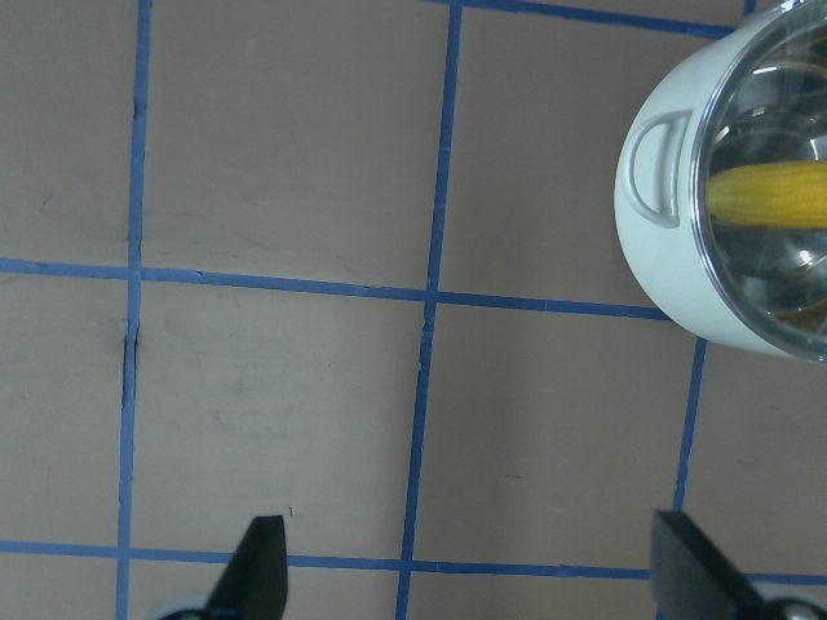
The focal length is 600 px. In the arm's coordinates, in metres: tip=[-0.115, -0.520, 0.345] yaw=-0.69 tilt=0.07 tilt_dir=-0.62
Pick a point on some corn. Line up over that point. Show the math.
Corn: pixel (770, 194)
Going straight down, the gripper lands at: (404, 339)
Offset right in the picture ≈ 0.258 m
Offset up in the picture ≈ 0.112 m
Picture right, in the arm's axes = (cos(yaw), sin(yaw)) = (cos(-0.69), sin(-0.69)) = (0.771, -0.637)
Picture up, in the arm's axes = (-sin(yaw), cos(yaw)) = (0.637, 0.771)
Move = offset right × picture right + offset up × picture up = 0.258 × (0.771, -0.637) + 0.112 × (0.637, 0.771) = (0.270, -0.078) m
New position = tip + move = (-0.115, -0.520) + (0.270, -0.078) = (0.155, -0.598) m
Distance to move = √(0.270² + (-0.078)²) = 0.281 m
Lined up to begin with (within 0.02 m)? 0.281 ≥ 0.02, so no
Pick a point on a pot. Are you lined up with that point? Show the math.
Pot: pixel (666, 278)
Going straight down, the gripper lands at: (404, 339)
Offset right in the picture ≈ 0.186 m
Offset up in the picture ≈ 0.053 m
Picture right, in the arm's axes = (cos(yaw), sin(yaw)) = (cos(-0.69), sin(-0.69)) = (0.771, -0.637)
Picture up, in the arm's axes = (-sin(yaw), cos(yaw)) = (0.637, 0.771)
Move = offset right × picture right + offset up × picture up = 0.186 × (0.771, -0.637) + 0.053 × (0.637, 0.771) = (0.177, -0.078) m
New position = tip + move = (-0.115, -0.520) + (0.177, -0.078) = (0.062, -0.598) m
Distance to move = √(0.177² + (-0.078)²) = 0.193 m
Lined up (within 0.02 m)? 0.193 ≥ 0.02, so no
